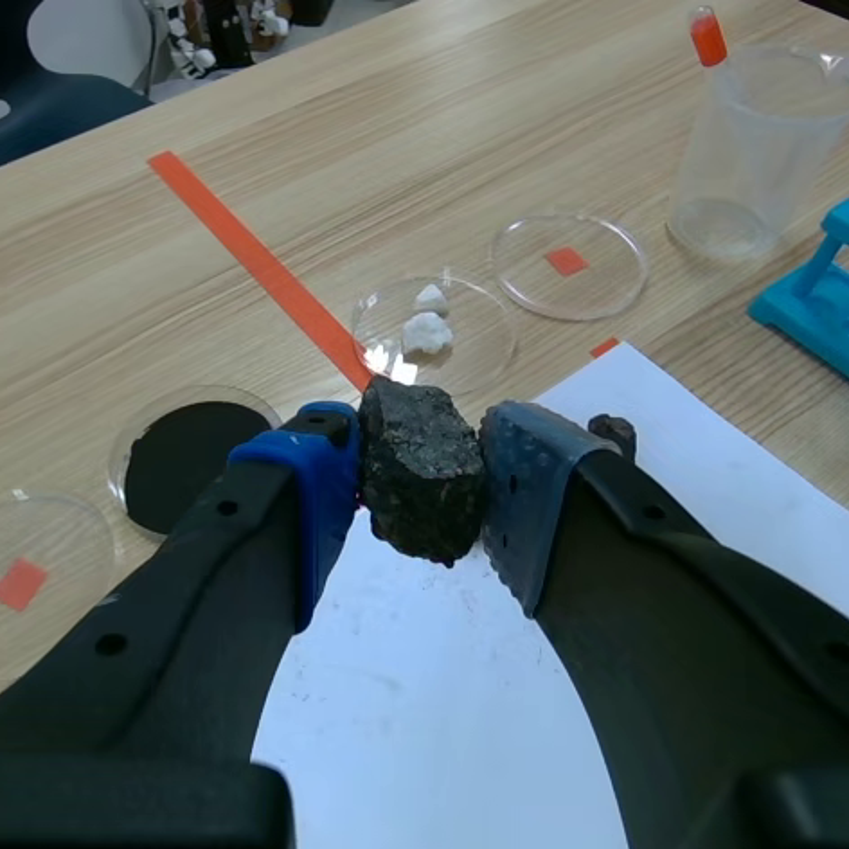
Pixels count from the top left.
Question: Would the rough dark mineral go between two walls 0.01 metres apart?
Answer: No.

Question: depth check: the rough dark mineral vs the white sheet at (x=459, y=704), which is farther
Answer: That's the white sheet.

